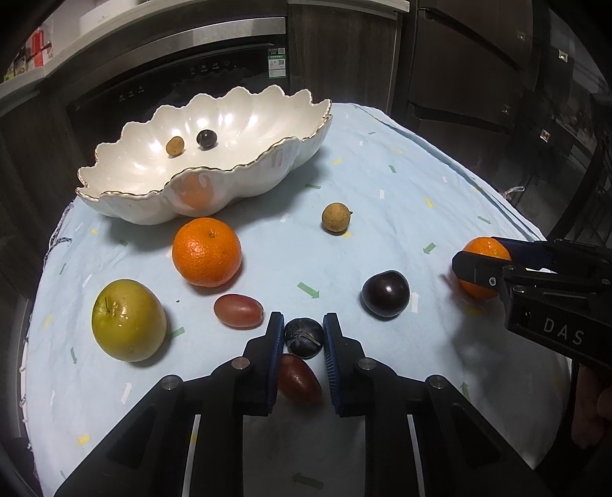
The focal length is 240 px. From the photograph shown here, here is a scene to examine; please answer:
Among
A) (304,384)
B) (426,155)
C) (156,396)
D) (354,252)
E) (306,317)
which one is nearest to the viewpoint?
(156,396)

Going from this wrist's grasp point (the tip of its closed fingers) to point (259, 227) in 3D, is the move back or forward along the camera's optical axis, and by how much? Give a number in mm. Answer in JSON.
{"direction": "forward", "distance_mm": 49}

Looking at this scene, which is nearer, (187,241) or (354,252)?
(187,241)

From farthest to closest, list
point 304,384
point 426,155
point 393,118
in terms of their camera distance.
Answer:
point 393,118, point 426,155, point 304,384

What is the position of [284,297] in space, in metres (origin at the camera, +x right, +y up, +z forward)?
(-0.011, -0.022, 0.141)

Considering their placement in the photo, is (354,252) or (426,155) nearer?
(354,252)

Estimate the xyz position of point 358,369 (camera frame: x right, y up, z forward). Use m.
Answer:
(0.019, -0.037, 0.073)

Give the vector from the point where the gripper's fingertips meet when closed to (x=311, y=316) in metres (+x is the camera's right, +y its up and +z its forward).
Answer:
(0.005, 0.003, 0.003)

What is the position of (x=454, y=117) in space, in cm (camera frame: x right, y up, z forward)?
(49.0, 46.3, 53.1)

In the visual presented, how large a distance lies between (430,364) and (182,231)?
0.548ft

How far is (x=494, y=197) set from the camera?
20.7 cm

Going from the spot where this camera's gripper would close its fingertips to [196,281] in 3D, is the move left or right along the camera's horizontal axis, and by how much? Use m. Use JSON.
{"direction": "left", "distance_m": 0.063}

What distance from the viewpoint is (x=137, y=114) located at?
377 millimetres

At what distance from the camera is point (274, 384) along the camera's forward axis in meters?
0.078

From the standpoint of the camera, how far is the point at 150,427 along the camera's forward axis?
0.044 metres

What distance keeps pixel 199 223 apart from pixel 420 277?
14.9cm

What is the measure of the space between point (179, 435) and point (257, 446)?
0.187ft

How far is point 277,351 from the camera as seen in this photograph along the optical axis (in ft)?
0.299

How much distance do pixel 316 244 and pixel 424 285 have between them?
0.082 meters

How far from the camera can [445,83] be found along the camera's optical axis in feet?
1.431

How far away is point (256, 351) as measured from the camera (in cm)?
8.6

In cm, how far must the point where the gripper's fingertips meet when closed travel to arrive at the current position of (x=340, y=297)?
2.9

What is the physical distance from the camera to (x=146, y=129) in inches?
9.35

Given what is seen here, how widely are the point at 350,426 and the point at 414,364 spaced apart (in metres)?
0.049

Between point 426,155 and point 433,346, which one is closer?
point 433,346

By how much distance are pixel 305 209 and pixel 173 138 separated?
21.6 centimetres

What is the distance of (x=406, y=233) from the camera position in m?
0.174
